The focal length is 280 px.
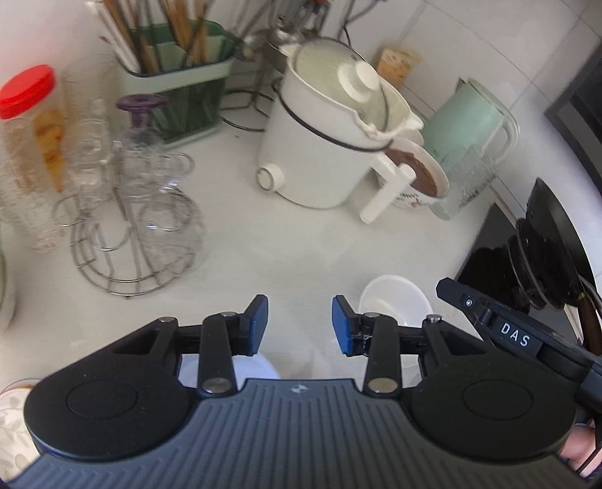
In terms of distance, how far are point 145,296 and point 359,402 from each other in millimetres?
287

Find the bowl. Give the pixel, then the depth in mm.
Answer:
(394, 300), 362 mm

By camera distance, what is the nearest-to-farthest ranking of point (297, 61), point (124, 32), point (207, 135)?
point (124, 32), point (297, 61), point (207, 135)

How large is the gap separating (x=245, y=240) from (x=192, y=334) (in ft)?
0.874

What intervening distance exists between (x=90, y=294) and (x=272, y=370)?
0.217m

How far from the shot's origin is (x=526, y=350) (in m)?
0.104

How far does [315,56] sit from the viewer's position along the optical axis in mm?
298

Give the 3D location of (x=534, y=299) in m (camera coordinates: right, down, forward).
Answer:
(0.505, 0.137, 0.437)

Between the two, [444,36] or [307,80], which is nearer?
[307,80]

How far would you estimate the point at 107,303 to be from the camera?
25.0 centimetres

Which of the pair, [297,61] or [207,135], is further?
[207,135]

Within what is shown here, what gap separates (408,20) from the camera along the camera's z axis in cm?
62.8

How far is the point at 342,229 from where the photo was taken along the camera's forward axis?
0.420m

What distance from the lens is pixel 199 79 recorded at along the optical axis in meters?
0.316

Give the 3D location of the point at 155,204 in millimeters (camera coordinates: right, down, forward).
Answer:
(-128, -28, 224)

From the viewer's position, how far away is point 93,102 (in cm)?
22.9

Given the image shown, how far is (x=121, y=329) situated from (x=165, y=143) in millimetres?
269

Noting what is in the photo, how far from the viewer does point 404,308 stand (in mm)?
359
